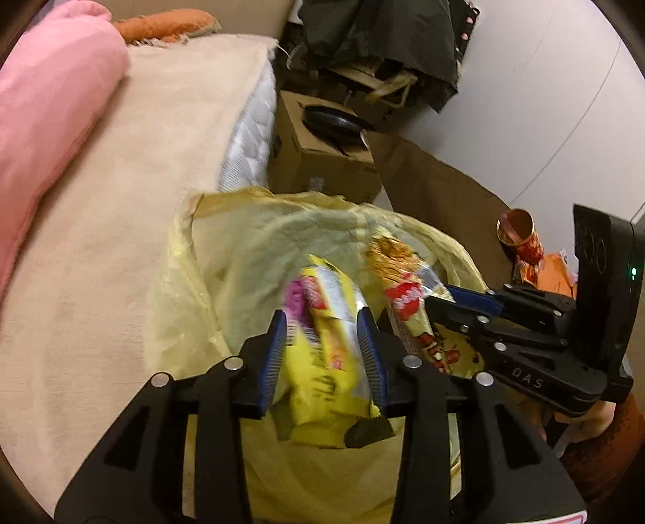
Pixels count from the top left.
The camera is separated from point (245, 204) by sixteen centimetres.
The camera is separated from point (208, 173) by seventeen centimetres.
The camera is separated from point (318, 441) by nine centimetres.
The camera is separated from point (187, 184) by fifteen centimetres.
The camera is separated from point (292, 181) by sixty-eight centimetres.
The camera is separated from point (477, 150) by ninety centimetres.
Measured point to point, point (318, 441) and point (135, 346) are ten centimetres apart.
